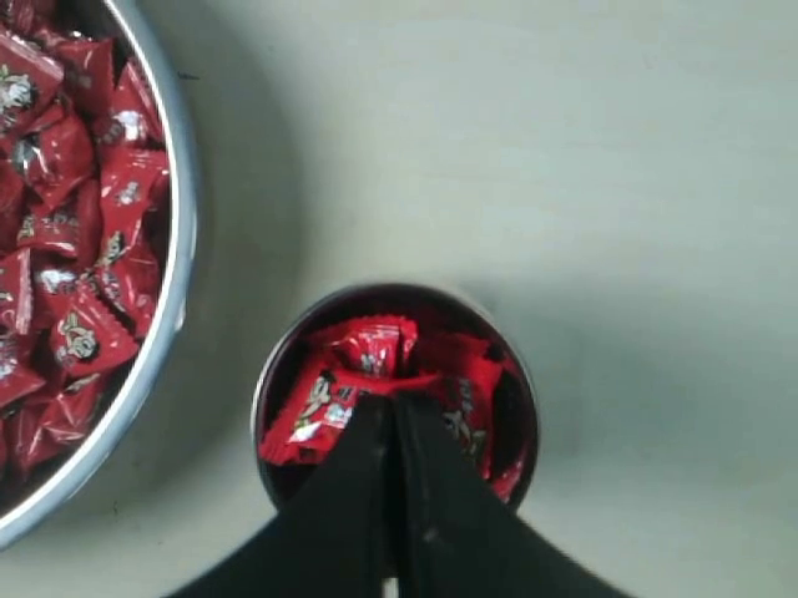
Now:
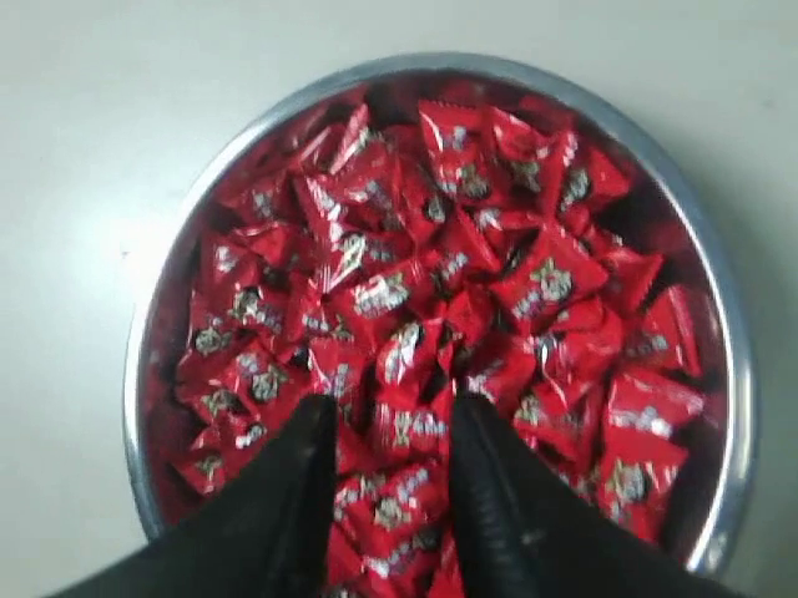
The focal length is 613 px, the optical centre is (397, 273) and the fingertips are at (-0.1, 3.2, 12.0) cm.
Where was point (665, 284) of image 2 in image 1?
[122, 63]
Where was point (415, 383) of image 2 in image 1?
out of view
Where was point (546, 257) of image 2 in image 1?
[1, 64]
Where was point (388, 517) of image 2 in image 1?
out of view
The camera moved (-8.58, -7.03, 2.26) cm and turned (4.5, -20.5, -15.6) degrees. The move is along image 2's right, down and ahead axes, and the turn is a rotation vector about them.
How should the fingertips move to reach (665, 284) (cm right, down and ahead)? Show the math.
Same point in image 1: (122, 63)
Lens distortion: small
Without the rotation = (122, 63) rotated by (-4.5, 20.5, 15.6) degrees = (411, 97)
Shift in x = 411 − 665 = -254 px
Pixels from centre = 411 − 397 = 14 px
Depth = (focal length × move right − pixels from centre × move ahead) / shift = (613 × (-8.58) − 14 × 2.26) / (-254) = (-5259.54 − 31.64) / (-254) = -5291.18 / (-254) = 20.8 cm
Right of the camera = (x − centre x) × depth / focal length = (665 − 397) × 20.8 / 613 = 9.1 cm
Down from the camera = (y − centre y) × depth / focal length = (284 − 273) × 20.8 / 613 = 0.4 cm
From the fingertips = (right, down, depth) − fingertips = (9.1, 0.4, 20.8) − (-0.1, 3.2, 12.0) = (9.2, -2.8, 8.8) cm
Is that point where the fingertips would close? no
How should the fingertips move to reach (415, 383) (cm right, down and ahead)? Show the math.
Same point in image 1: out of view, so can't triangulate
Estimated depth ≈ 23.9 cm
Right of the camera = (x − centre x) × depth / focal length = (415 − 397) × 23.9 / 613 = 0.7 cm
Down from the camera = (y − centre y) × depth / focal length = (383 − 273) × 23.9 / 613 = 4.3 cm
From the fingertips = (right, down, depth) − fingertips = (0.7, 4.3, 23.9) − (-0.1, 3.2, 12.0) = (0.8, 1.1, 11.9) cm
Is that point where the fingertips would close? no
